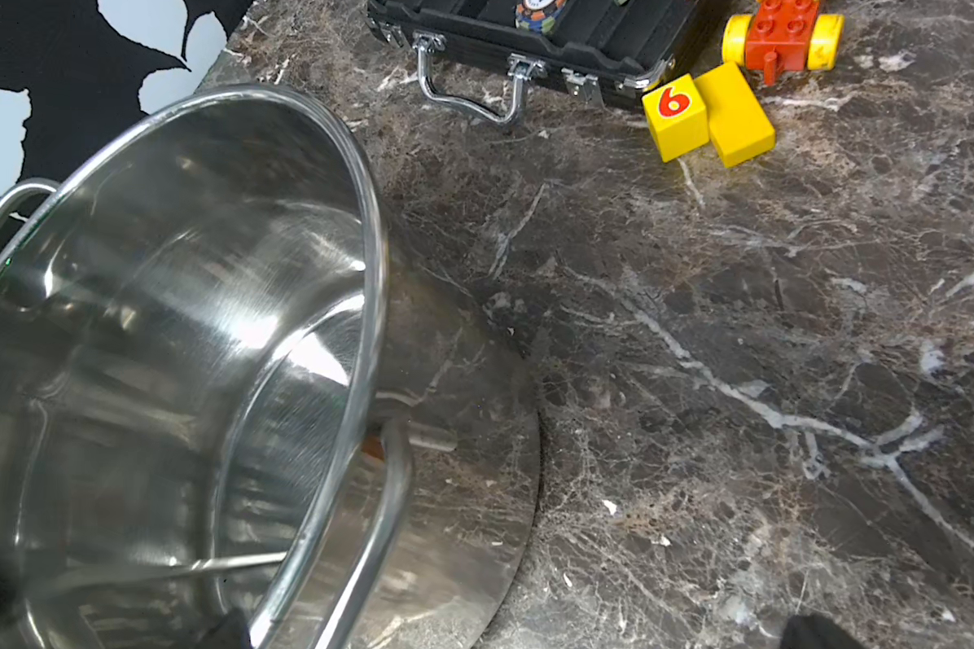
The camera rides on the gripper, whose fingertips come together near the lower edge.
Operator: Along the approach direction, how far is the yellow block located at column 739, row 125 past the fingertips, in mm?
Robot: Along the gripper's pointing direction, the yellow block located at column 739, row 125 lies ahead of the fingertips by 266 millimeters.
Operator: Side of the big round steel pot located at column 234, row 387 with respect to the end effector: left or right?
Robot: To bring the tool in line with the big round steel pot located at column 234, row 387, nudge it left.
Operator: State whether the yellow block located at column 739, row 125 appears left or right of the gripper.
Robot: In this image, the yellow block located at column 739, row 125 sits on the gripper's right.
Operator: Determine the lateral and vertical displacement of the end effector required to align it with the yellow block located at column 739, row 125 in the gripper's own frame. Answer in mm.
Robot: To line the gripper up with the yellow block located at column 739, row 125 in its own frame, it should move 130 millimeters to the right and 43 millimeters up.
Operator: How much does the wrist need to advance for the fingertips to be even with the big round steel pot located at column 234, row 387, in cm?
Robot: In the pointing direction, the distance still to close between the jaws and the big round steel pot located at column 234, row 387 is 23.8 centimeters.
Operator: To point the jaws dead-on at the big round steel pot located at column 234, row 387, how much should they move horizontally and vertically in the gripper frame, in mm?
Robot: The sideways and vertical offset from the gripper's axis to the big round steel pot located at column 234, row 387 is 179 millimeters to the left and 105 millimeters down.
